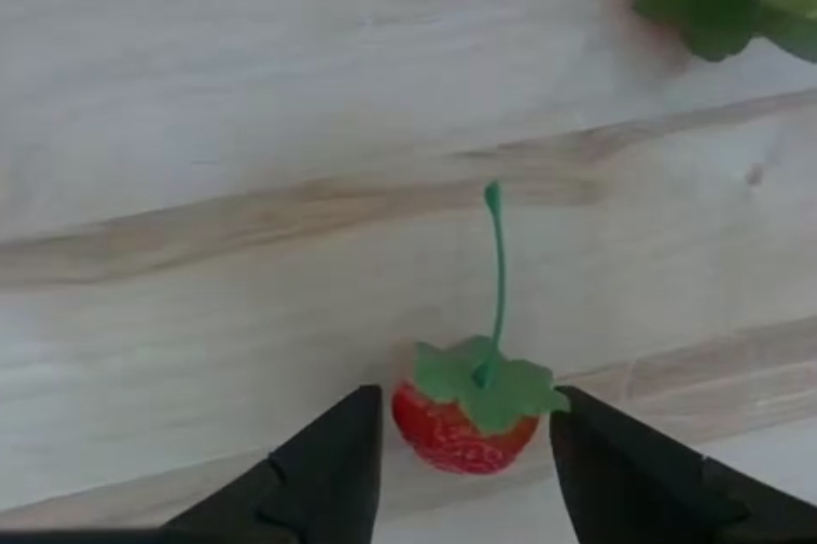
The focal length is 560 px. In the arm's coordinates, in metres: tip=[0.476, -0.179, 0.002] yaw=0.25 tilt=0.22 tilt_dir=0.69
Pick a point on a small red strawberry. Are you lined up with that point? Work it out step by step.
Small red strawberry: pixel (473, 398)
Where the gripper would land: (470, 415)
Error right in the picture ≈ -0.003 m
Error up in the picture ≈ 0.008 m
Picture right, in the arm's axes = (cos(yaw), sin(yaw)) = (cos(0.25), sin(0.25)) = (0.969, 0.247)
Picture up, in the arm's axes = (-sin(yaw), cos(yaw)) = (-0.247, 0.969)
Move = error right × picture right + error up × picture up = -0.003 × (0.969, 0.247) + 0.008 × (-0.247, 0.969) = (-0.005, 0.007) m
New position = tip + move = (0.476, -0.179) + (-0.005, 0.007) = (0.471, -0.172) m
Distance to move = √((-0.005)² + 0.007²) = 0.009 m
Lined up (within 0.02 m)? 0.009 < 0.02, so yes
